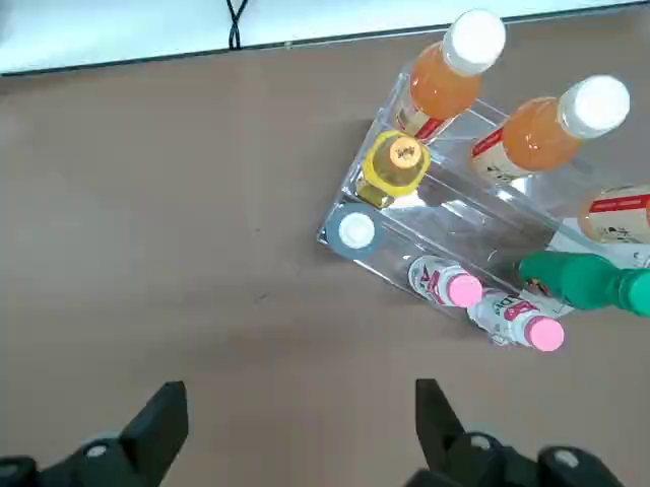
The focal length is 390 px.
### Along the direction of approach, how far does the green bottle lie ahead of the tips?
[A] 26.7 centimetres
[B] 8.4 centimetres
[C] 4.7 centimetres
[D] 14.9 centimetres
A

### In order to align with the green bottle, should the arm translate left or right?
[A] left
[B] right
B

